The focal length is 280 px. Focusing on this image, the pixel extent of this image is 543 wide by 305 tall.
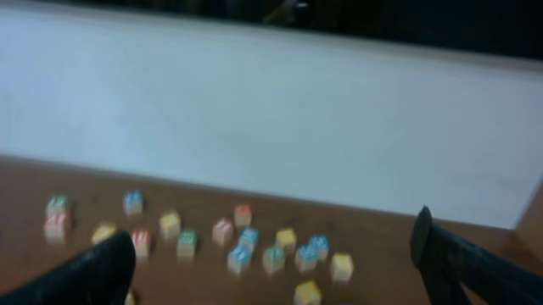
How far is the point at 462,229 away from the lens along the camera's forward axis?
653 millimetres

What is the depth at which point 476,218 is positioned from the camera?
26.37 inches

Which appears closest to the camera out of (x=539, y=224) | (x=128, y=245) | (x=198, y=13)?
(x=128, y=245)

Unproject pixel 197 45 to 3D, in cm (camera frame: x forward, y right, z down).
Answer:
(55.0, -14.4, -21.2)

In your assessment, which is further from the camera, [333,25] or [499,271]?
[333,25]

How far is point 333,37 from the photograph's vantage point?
1.764ft

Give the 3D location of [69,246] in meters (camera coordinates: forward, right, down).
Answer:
(0.498, -0.363, 0.174)

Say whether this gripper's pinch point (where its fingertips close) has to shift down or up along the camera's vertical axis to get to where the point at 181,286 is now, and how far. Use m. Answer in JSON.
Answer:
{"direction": "down", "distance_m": 0.189}

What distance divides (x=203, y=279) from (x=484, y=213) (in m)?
0.668

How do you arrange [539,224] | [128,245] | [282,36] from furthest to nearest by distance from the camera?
[539,224], [282,36], [128,245]

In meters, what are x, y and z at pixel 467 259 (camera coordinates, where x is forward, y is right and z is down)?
(0.070, 0.051, 0.028)

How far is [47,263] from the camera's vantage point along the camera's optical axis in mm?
462

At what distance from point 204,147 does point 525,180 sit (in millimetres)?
731

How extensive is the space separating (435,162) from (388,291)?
0.305 m

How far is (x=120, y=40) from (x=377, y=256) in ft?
2.239

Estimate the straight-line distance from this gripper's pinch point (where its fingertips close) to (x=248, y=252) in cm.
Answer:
42.2

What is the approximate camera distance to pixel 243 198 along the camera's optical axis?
671mm

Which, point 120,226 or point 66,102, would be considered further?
point 66,102

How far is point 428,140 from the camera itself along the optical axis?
59.1 cm

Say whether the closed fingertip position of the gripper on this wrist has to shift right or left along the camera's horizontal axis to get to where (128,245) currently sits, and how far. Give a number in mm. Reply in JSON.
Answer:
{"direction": "left", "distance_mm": 46}

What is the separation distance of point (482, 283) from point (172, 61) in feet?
1.980

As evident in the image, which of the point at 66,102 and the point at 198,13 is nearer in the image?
the point at 198,13

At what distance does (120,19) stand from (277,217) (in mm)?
524

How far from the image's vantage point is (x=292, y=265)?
1.678 ft

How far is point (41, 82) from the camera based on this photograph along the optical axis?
0.620 metres

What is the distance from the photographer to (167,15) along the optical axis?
0.550 metres

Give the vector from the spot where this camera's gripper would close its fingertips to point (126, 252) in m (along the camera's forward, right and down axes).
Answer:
(-0.007, -0.045, -0.002)
